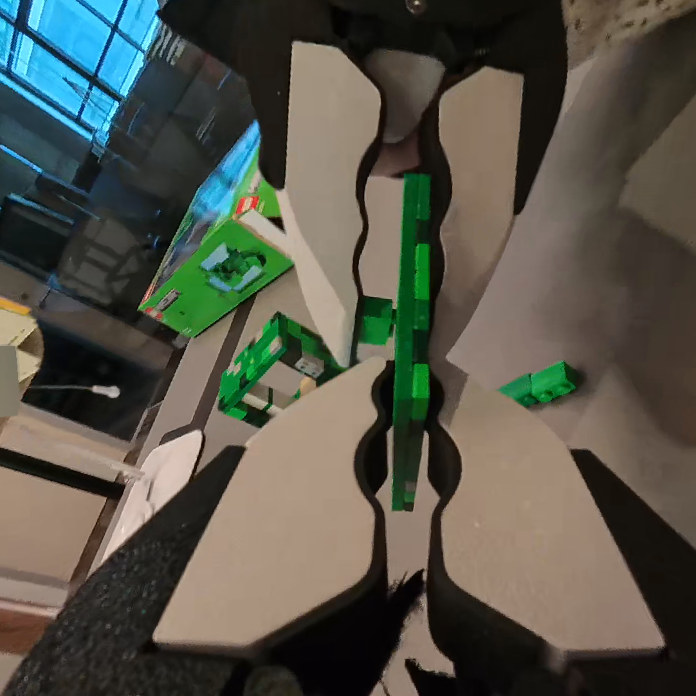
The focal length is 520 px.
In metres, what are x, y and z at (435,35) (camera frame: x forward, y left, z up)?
(0.163, -0.028, 0.092)

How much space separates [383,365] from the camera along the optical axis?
0.391 ft

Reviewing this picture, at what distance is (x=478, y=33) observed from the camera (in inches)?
6.32

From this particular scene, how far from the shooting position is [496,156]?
0.159 metres

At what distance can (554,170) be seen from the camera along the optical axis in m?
0.282

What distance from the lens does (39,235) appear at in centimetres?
478.7

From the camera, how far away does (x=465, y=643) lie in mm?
66

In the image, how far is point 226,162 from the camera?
0.711 m

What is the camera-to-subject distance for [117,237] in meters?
4.429

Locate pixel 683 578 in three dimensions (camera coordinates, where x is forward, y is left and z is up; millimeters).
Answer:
(64, -47, -32)

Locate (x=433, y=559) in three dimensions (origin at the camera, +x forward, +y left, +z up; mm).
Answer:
(70, -13, -31)

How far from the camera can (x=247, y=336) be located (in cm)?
56.5
